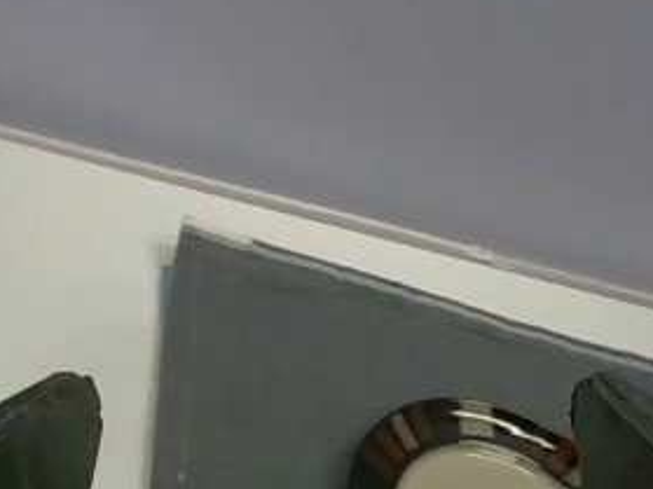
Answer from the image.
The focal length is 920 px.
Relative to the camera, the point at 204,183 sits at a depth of 0.78 m.
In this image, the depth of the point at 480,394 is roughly 0.68 m.
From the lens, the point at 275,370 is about 0.62 m away.
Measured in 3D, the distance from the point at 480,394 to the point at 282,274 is 0.18 m.
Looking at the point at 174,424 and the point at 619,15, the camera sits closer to the point at 174,424.
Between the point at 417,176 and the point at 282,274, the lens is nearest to the point at 282,274.
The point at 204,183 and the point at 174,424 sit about 0.28 m from each other.
